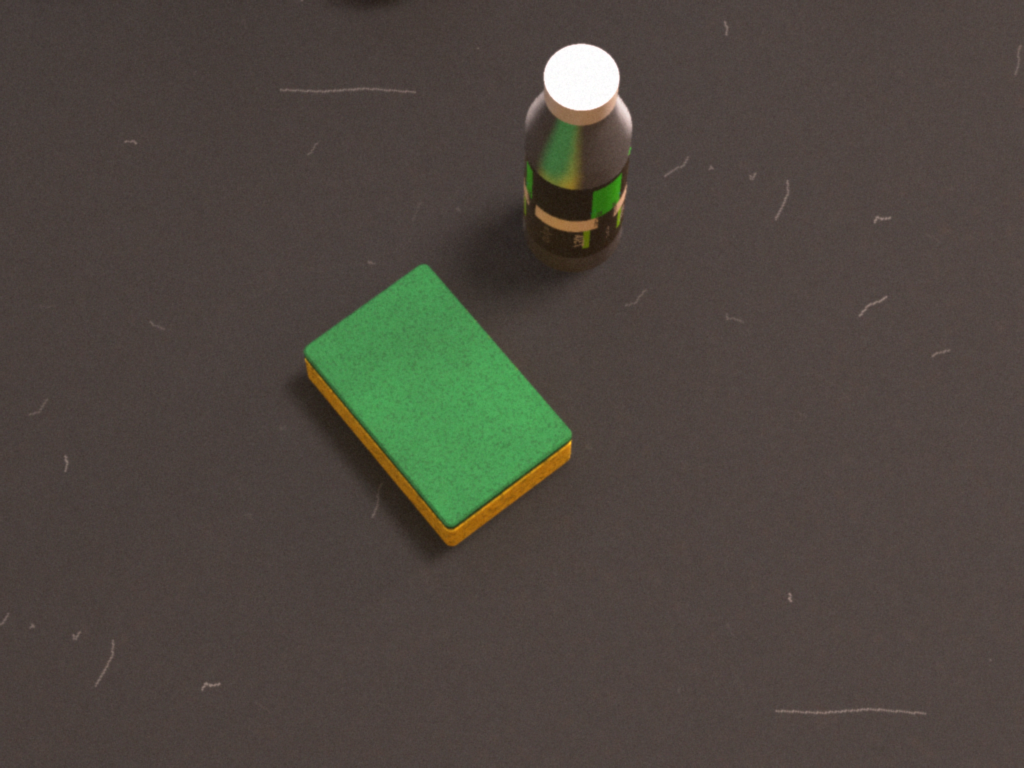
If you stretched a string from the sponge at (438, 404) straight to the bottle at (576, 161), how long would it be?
Straight line: 12 cm.
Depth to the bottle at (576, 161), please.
I'd estimate 101 cm.
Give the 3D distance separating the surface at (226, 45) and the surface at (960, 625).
Somewhere around 43 cm.
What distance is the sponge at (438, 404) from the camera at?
105 cm, roughly.
